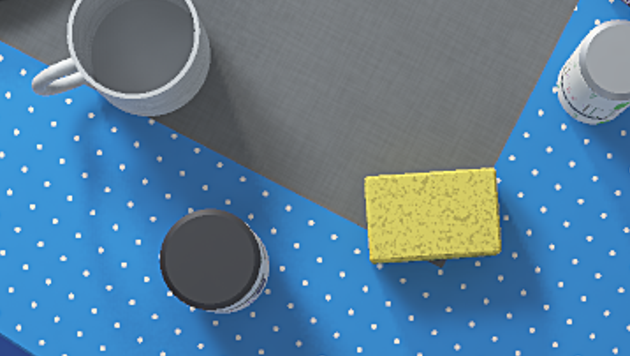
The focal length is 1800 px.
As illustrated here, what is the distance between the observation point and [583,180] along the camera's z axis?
1.290 meters

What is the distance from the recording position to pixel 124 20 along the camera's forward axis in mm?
1303

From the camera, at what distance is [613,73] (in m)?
1.161

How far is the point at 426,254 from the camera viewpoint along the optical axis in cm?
124.9

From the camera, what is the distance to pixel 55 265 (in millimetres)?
1292

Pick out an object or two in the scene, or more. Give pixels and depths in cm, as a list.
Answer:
- can (608, 71): 116.2 cm

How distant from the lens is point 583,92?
119.3cm
